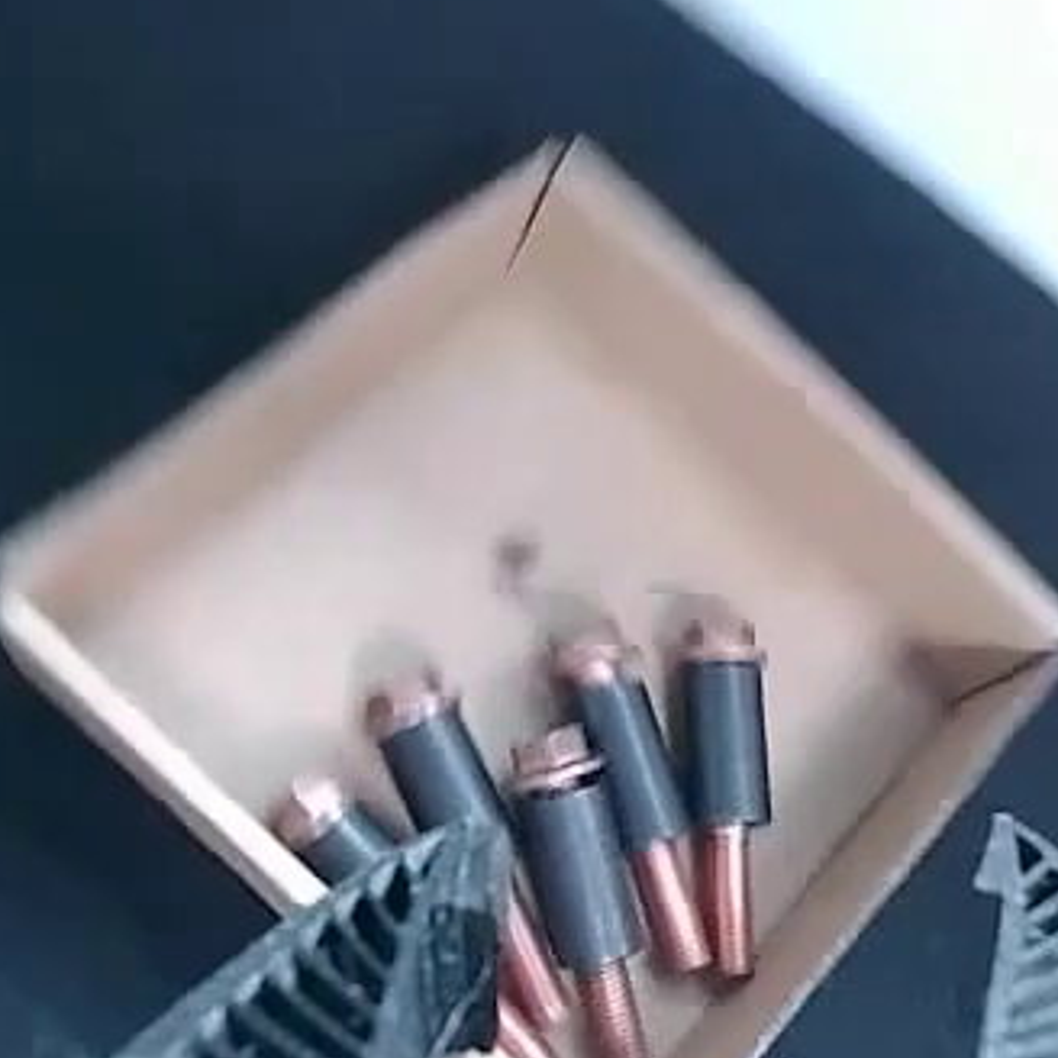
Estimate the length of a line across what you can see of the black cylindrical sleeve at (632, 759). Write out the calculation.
True size ≈ 3.6 cm
Edge pixels: (605, 680), (660, 839)
Apparent size = sqrt((660 - 605)^2 + (839 - 680)^2) = 168 px
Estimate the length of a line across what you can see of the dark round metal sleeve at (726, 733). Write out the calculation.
True size ≈ 3.6 cm
Edge pixels: (724, 661), (730, 822)
Apparent size = sqrt((730 - 724)^2 + (822 - 661)^2) = 161 px
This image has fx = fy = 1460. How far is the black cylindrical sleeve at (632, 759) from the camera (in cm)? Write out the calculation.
Distance = focal length * true size / apparent size = 1460 * 3.6 / 168 = 31.3 cm
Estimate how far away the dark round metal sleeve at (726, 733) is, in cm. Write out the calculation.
Distance = focal length * true size / apparent size = 1460 * 3.6 / 161 = 32.6 cm
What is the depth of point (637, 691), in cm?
32.3
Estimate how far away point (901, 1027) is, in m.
0.33
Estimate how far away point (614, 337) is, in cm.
34.6
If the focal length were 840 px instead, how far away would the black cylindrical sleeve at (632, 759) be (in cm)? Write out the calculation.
Distance = focal length * true size / apparent size = 840 * 3.6 / 168 = 18.0 cm
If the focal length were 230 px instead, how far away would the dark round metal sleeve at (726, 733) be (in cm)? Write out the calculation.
Distance = focal length * true size / apparent size = 230 * 3.6 / 161 = 5.1 cm
